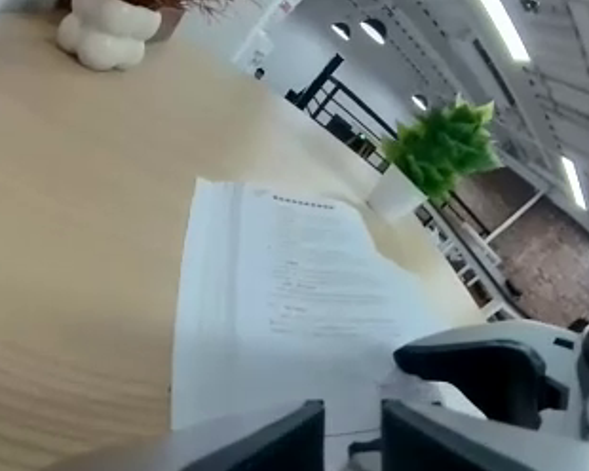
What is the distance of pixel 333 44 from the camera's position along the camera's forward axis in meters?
4.90

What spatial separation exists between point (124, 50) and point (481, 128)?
532 mm

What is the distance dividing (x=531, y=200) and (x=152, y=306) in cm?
542.5

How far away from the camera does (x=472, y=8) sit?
8.308ft

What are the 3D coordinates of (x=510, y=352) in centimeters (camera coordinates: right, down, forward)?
(11.4, 6.3, 12.0)

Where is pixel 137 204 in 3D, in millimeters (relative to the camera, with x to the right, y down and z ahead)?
(-109, -23, 197)

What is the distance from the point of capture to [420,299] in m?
0.37

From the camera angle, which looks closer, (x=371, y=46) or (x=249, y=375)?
(x=249, y=375)

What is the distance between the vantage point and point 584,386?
7.4 cm

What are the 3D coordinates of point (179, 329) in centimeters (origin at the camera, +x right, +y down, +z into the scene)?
(-6.2, 4.8, 14.8)

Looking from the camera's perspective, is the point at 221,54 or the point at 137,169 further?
the point at 221,54

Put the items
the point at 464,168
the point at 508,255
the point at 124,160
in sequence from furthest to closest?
the point at 508,255
the point at 464,168
the point at 124,160

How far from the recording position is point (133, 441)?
9.6 cm

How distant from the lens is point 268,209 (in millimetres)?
268

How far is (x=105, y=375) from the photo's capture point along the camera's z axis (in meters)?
0.11

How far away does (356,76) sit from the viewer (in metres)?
5.07

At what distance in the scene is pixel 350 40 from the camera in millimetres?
4853

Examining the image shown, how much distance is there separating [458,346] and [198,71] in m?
0.60

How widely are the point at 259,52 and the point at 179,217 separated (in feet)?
6.72

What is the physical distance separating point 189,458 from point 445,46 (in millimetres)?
5476

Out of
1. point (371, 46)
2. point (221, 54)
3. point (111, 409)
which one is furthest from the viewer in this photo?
point (371, 46)

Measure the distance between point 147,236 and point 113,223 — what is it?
23mm

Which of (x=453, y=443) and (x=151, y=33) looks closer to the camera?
(x=453, y=443)
